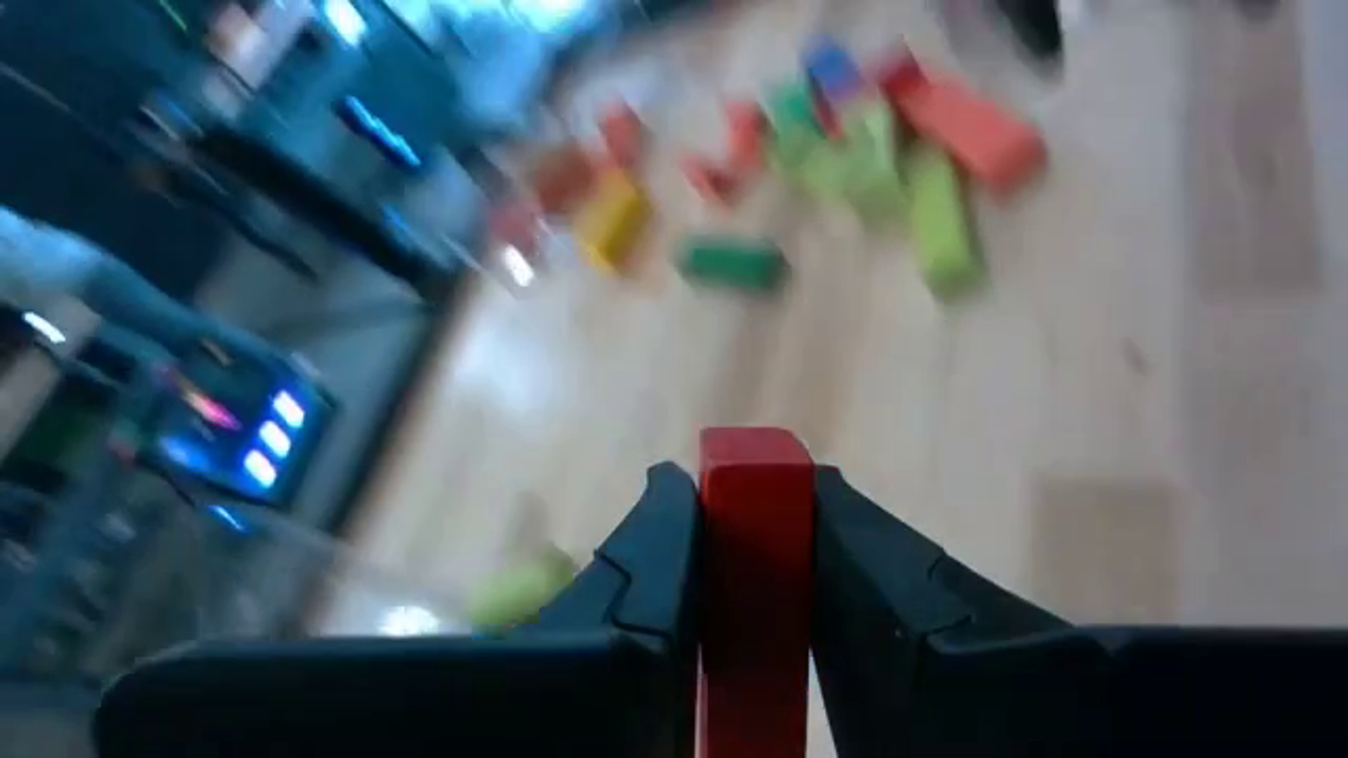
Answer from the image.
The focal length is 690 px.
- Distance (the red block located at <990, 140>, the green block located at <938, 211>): 4.4 centimeters.
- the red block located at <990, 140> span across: 3.3 centimeters.
